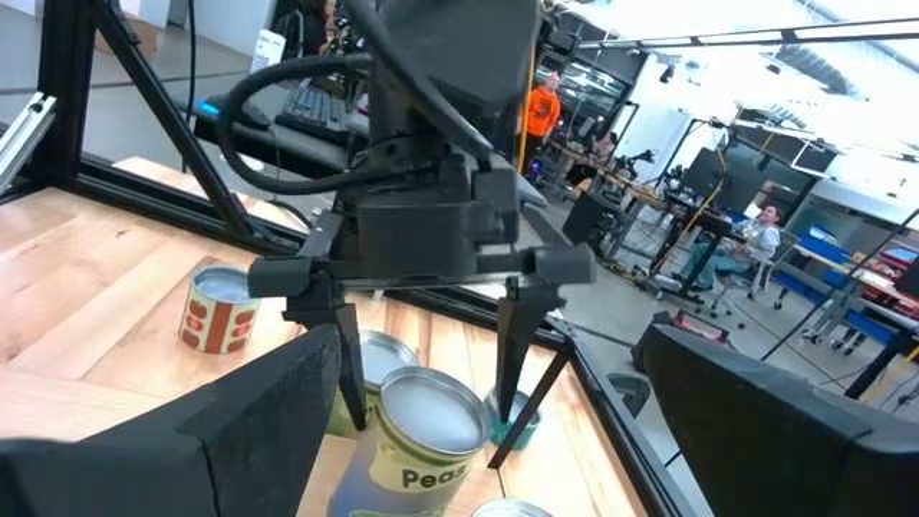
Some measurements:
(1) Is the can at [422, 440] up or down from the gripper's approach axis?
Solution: Down.
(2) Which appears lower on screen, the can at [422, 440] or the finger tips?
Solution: The can at [422, 440].
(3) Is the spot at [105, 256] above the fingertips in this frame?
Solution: Yes.
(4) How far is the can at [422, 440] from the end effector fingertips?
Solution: 15.4 cm.
